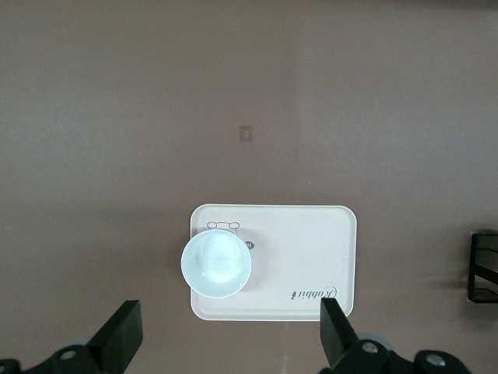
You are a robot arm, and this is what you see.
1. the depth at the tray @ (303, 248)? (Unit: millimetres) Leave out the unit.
565
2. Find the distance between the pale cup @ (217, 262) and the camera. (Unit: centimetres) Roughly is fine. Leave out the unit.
55
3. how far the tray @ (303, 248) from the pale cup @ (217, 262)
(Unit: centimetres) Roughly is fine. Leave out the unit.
16
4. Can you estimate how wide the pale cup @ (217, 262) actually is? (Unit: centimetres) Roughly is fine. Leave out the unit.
12
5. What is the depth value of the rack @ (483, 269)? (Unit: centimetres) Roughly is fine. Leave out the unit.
54
